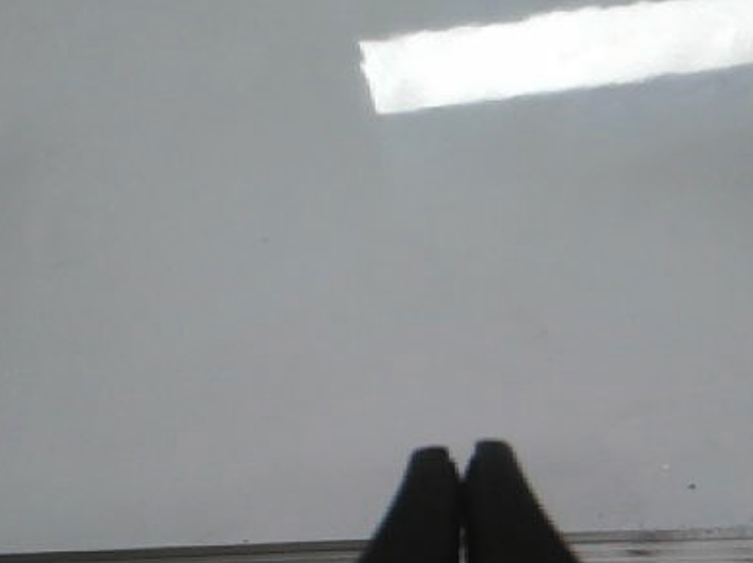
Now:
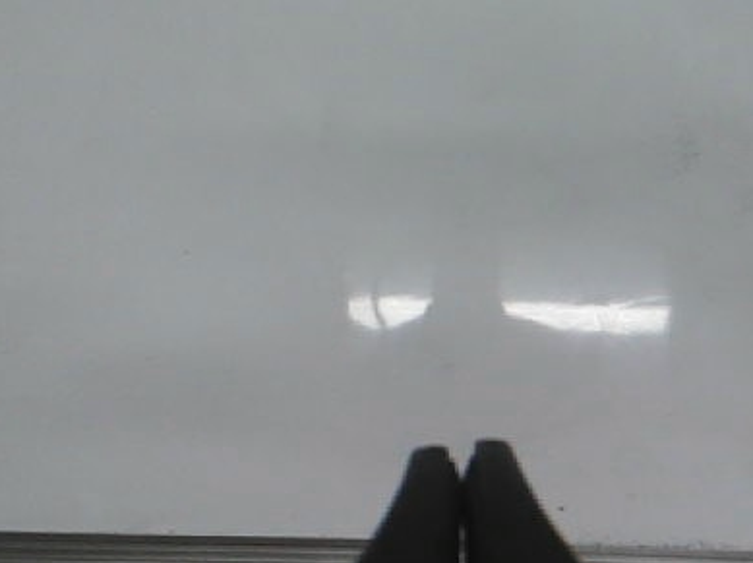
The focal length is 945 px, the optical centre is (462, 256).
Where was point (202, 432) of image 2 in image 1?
[280, 424]
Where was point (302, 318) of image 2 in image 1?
[385, 293]
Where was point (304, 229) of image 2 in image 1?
[384, 203]
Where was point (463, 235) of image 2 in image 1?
[550, 193]
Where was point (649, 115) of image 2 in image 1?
[734, 57]
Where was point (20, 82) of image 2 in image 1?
[110, 94]
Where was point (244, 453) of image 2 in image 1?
[326, 445]
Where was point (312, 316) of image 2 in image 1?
[395, 290]
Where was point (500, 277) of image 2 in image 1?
[593, 233]
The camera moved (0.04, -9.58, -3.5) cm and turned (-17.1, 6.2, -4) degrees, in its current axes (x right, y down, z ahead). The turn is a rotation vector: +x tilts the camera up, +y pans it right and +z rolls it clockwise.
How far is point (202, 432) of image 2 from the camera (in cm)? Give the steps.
In image 1: (280, 424)
Lens distortion: small
With the camera's turn undone = (280, 424) rotated by (17.1, -6.2, 4) degrees = (170, 123)
Shift in y = 123 - 432 = -309 px
Pixels from centre = 123 - 256 = -133 px
Depth = (focal length * move down - pixels from centre * move ahead) / shift = (945 * (-9.58) - (-133) * (-3.5)) / (-309) = (-9053.1 - 465.5) / (-309) = -9518.6 / (-309) = 30.8 cm
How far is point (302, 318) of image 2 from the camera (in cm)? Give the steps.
In image 1: (385, 293)
Lens distortion: small
With the camera's turn undone = (385, 293) rotated by (17.1, -6.2, 4) degrees = (283, -6)
Shift in y = -6 - 318 = -324 px
Pixels from centre = -6 - 256 = -262 px
Depth = (focal length * move down - pixels from centre * move ahead) / shift = (945 * (-9.58) - (-262) * (-3.5)) / (-324) = (-9053.1 - 917) / (-324) = -9970.1 / (-324) = 30.8 cm
